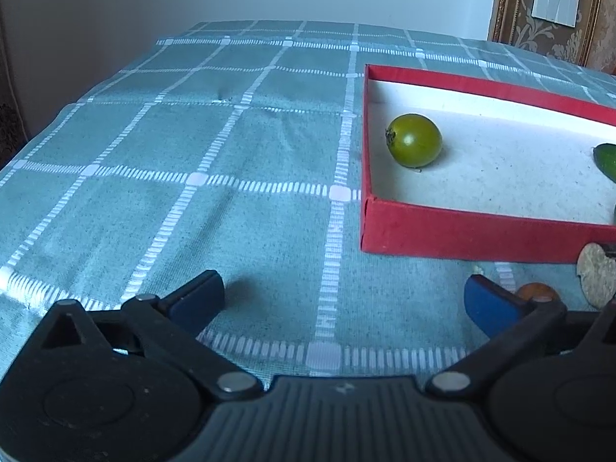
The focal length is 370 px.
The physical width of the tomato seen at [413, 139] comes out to 34 mm.
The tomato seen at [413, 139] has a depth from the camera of 219 mm.
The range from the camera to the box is 229 mm.
